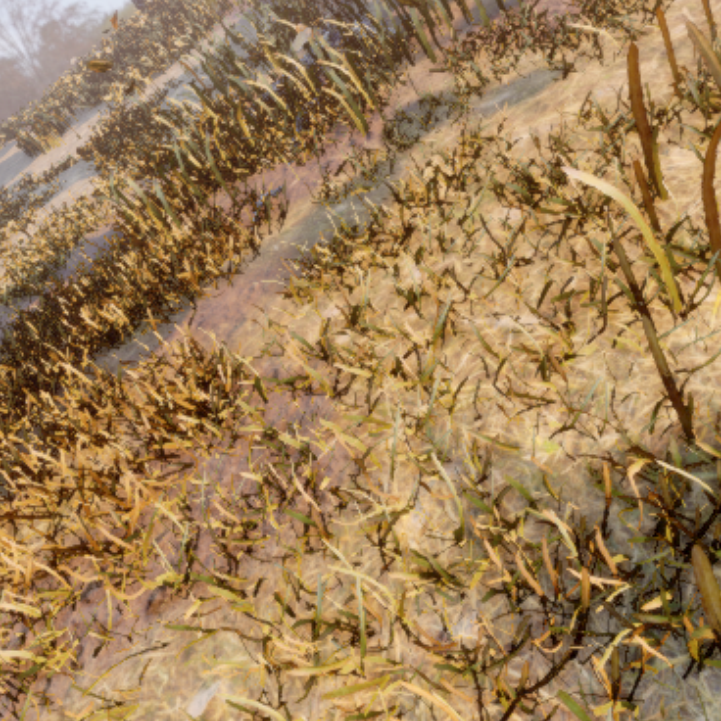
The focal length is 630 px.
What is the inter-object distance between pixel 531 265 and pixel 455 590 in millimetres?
2296

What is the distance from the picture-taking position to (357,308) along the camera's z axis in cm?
483

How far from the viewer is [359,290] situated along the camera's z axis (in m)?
5.44

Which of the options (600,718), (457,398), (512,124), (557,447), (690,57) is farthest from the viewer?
(512,124)

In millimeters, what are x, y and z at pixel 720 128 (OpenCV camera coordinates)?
(1549, -999, 2510)

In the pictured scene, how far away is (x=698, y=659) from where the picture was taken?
219cm

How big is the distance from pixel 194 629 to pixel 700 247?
11.5ft

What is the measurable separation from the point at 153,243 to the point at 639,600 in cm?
729

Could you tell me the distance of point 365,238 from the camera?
19.2 ft

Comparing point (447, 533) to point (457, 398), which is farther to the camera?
point (457, 398)

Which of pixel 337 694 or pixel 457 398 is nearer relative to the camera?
pixel 337 694

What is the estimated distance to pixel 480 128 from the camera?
5.90m

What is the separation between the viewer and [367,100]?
8.48m

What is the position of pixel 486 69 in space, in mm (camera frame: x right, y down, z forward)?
(1599, -3655, 7510)

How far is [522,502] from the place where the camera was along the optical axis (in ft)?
10.3

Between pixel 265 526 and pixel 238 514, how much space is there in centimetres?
30

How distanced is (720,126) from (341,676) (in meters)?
3.04

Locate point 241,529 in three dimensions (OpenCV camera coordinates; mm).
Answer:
(-705, 1024, 4001)

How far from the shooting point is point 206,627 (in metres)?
3.79

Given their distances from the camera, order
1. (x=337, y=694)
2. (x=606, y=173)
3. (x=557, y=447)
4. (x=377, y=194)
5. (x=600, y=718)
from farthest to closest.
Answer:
1. (x=377, y=194)
2. (x=606, y=173)
3. (x=557, y=447)
4. (x=337, y=694)
5. (x=600, y=718)

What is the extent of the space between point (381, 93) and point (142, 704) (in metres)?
8.03

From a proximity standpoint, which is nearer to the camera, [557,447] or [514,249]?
[557,447]

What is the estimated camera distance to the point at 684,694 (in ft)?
7.41
